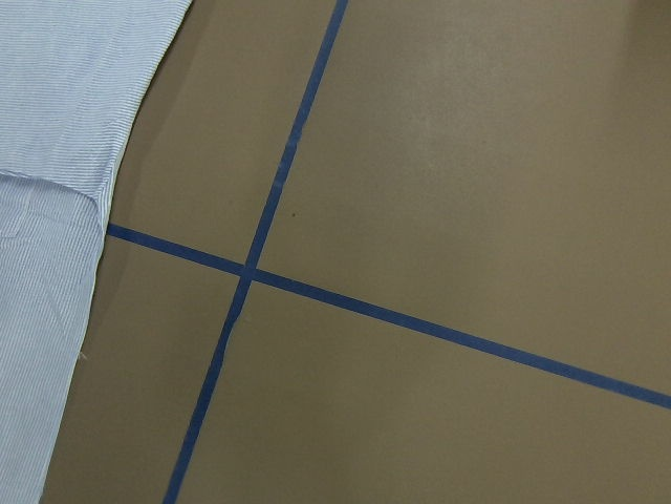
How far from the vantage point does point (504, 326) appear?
393mm

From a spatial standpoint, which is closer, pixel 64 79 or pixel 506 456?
pixel 506 456

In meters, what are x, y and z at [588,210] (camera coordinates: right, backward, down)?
(0.211, -0.406, -0.033)

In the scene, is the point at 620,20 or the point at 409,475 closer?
the point at 409,475

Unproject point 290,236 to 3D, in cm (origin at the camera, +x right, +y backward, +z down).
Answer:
(-3.8, -40.4, -1.1)

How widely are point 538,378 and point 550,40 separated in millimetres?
292

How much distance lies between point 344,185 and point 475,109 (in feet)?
0.432

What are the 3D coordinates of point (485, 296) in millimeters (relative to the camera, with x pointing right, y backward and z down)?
(122, -397, 38)

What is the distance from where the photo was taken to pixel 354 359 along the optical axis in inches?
15.35

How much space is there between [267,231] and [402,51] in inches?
7.76

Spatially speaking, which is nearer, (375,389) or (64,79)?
(375,389)

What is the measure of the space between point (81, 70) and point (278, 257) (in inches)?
9.51

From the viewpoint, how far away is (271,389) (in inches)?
15.23

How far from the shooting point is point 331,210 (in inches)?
16.02

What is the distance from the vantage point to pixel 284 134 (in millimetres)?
416

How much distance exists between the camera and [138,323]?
15.51 inches

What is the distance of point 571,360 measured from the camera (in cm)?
38.9

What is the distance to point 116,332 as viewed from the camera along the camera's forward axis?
0.393 meters

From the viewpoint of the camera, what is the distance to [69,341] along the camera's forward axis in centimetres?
39.0

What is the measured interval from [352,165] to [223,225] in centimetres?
12.0

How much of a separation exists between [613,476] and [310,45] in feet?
1.419
